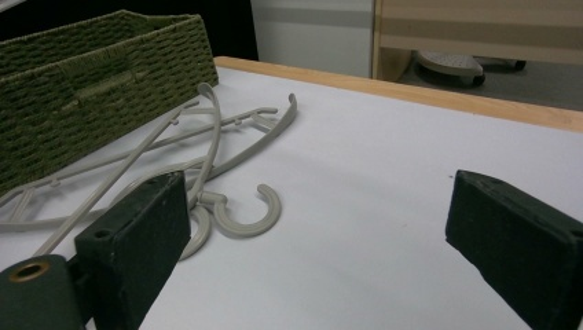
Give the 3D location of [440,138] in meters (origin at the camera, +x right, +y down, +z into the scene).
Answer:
(0.177, -0.031, 0.352)

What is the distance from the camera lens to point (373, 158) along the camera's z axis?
33.7cm

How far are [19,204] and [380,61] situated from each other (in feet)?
4.928

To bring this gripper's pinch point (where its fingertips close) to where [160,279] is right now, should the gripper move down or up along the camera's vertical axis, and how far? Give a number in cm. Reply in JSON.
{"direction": "down", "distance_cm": 2.3}

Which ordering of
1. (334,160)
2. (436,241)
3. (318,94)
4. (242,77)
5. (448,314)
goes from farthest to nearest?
(242,77), (318,94), (334,160), (436,241), (448,314)

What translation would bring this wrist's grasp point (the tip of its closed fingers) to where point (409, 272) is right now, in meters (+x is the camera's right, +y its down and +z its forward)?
(0.081, 0.076, 0.114)

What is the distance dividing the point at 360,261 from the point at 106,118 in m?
0.392

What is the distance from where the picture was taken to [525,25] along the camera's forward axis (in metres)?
1.094

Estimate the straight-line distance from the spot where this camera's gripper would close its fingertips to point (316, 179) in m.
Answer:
0.209

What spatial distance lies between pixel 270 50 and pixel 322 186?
1.600m

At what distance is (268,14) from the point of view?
1.618 metres

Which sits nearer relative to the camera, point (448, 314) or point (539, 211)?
point (539, 211)

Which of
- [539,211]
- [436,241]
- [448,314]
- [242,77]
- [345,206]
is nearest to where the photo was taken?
[539,211]

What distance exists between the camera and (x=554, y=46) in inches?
42.49

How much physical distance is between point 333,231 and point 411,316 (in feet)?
0.292

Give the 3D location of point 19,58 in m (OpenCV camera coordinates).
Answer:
(-0.470, -0.184, 0.515)

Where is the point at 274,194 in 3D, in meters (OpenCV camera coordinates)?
(-0.017, 0.030, 0.303)

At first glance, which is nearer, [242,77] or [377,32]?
[242,77]

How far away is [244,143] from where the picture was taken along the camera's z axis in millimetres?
390

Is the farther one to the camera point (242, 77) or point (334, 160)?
point (242, 77)

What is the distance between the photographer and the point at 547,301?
0.064 metres

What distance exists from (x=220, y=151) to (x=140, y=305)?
1.064ft

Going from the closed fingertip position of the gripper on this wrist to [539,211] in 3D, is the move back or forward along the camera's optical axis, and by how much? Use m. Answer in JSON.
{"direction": "back", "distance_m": 0.043}

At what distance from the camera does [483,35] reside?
118.9cm

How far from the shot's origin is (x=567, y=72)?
1645mm

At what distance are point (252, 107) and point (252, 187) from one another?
0.185 m

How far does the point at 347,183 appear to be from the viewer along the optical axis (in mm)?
310
